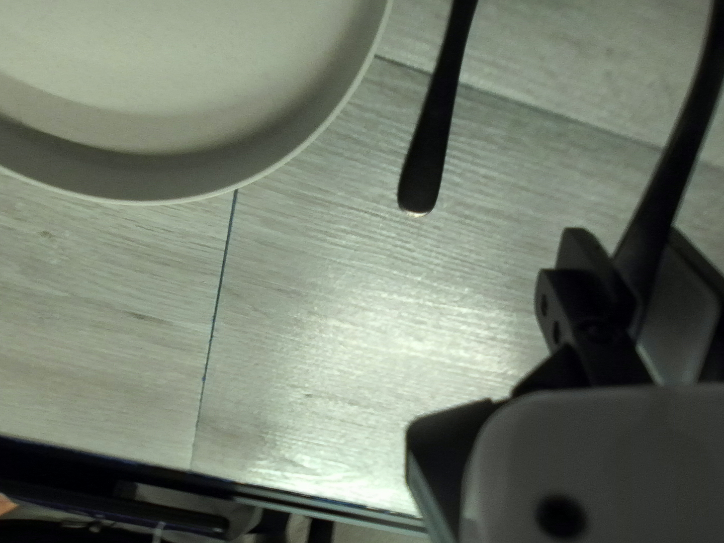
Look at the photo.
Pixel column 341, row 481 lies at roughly 393 millimetres from the camera.
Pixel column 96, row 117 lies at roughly 275 millimetres from the camera.
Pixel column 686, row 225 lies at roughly 288 millimetres from the camera.
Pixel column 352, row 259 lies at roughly 308 millimetres from the camera.
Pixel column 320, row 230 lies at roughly 300 millimetres from the camera.
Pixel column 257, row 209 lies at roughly 297 millimetres from the camera.
